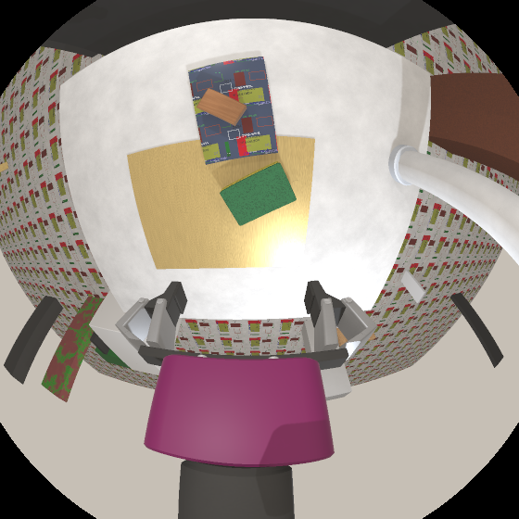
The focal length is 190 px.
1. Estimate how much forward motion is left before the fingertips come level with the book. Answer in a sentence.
The approach-axis offset between the TCP and the book is 0.240 m.
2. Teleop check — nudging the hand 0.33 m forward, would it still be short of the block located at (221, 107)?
Nope
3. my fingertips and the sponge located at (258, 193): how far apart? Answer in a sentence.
The gap from the gripper tips to the sponge located at (258, 193) is around 0.222 m.
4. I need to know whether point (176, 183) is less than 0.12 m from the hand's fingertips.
Nope
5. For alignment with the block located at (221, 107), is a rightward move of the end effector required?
Nope
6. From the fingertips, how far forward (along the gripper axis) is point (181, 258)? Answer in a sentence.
For the fingertips to be even with point (181, 258), the arm must advance 0.248 m.
